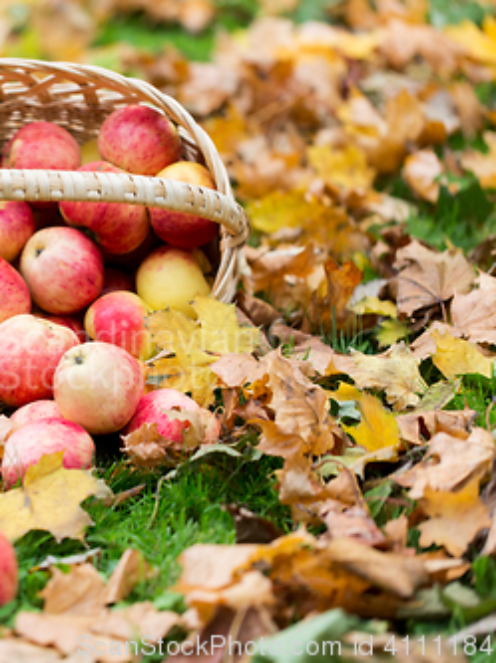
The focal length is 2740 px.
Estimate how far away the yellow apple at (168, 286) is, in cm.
195.6
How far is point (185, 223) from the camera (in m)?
1.954
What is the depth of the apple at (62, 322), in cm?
196.1
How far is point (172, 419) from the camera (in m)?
1.843
